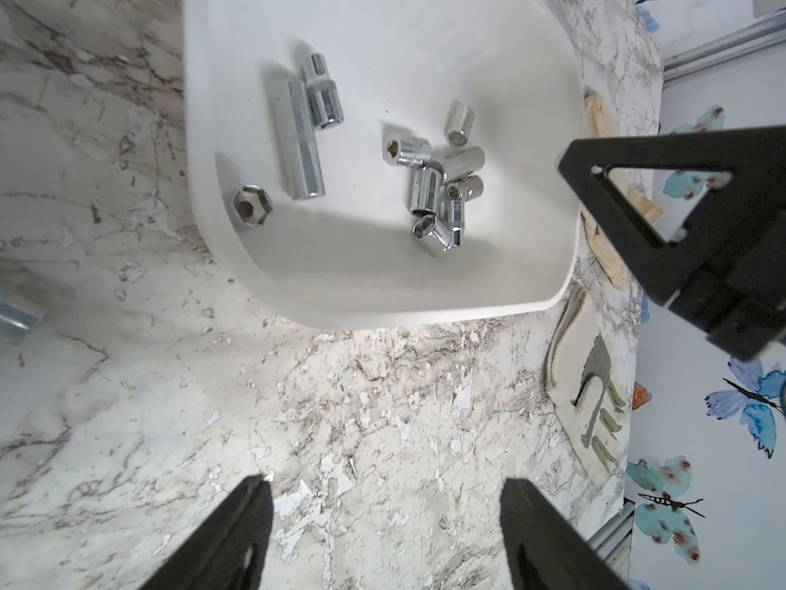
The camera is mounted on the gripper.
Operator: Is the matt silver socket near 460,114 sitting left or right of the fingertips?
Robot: Right
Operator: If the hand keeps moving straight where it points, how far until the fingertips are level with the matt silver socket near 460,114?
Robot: 20.6 centimeters
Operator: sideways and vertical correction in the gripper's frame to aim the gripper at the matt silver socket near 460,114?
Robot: Right 5.3 centimeters / up 8.6 centimeters
